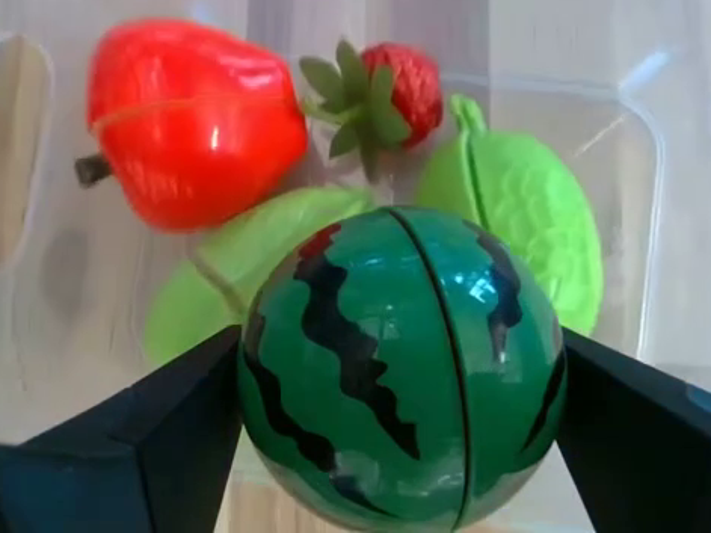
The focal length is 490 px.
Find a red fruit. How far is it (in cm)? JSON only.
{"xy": [417, 95], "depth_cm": 13.7}
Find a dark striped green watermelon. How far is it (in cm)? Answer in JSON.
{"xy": [403, 358], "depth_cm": 7.0}
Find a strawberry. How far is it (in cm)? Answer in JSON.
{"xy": [376, 88], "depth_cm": 13.9}
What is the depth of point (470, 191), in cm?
12.6
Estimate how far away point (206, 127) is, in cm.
12.7
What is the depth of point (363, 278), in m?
0.076
